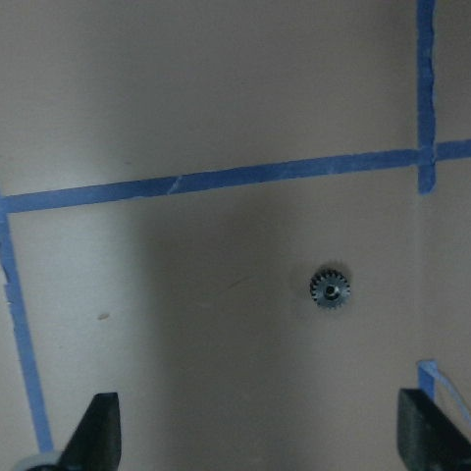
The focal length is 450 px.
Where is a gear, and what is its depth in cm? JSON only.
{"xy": [330, 288], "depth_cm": 26.5}
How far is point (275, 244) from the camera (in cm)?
26.3
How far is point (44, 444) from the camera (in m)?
0.295
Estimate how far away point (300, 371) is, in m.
0.280
